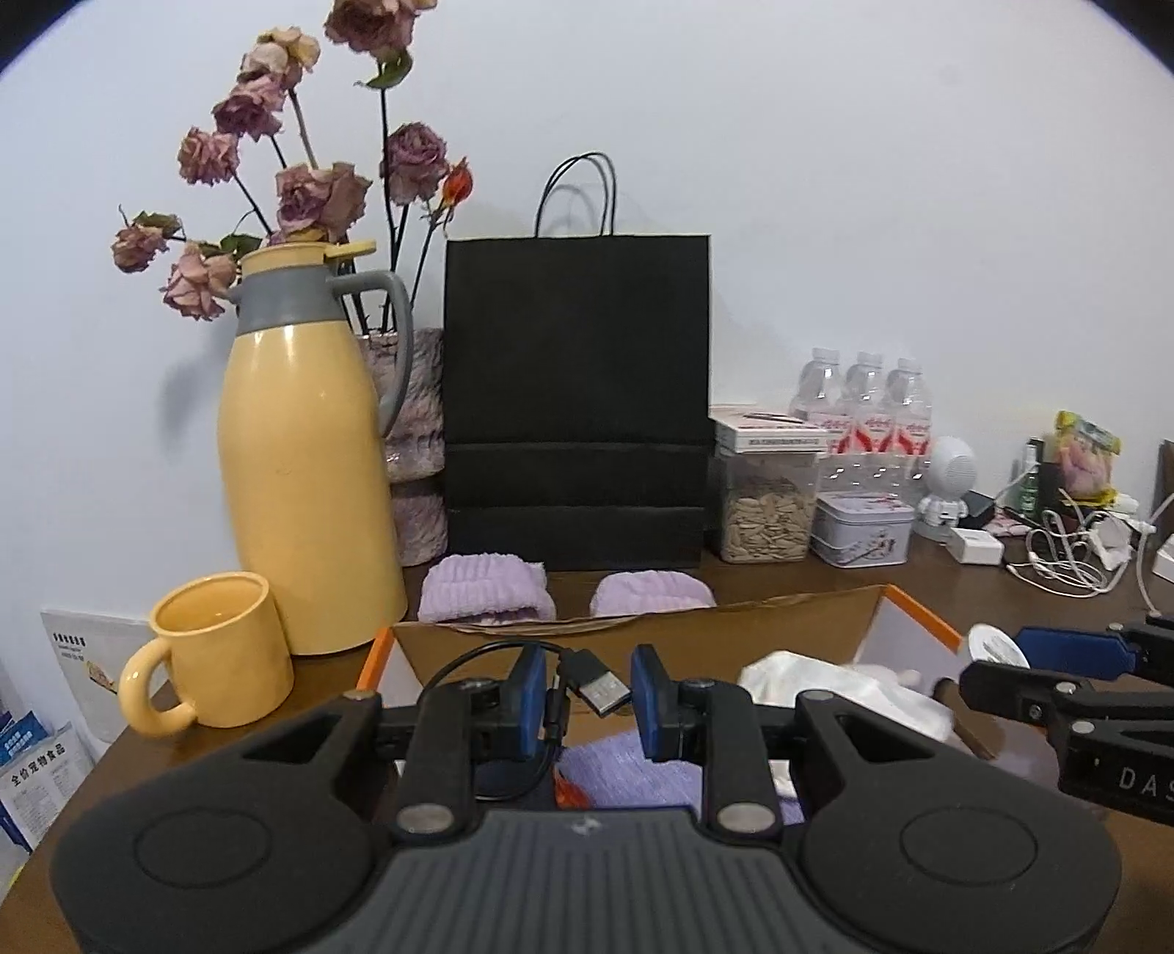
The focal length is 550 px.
The camera defines the axes x right, y down, z forward. What's the position of the yellow mug relative to it in cm?
=> (-23.5, 7.8, 27.7)
how far is the yellow thermos from the camera along each axis (x right, y down, z forward)? give three numbers in cm.
=> (-19.8, -4.2, 35.0)
Report x, y, z in cm for the seed jar, relative to the camera, with axes x right, y down, z forward.
=> (18.1, -1.5, 53.0)
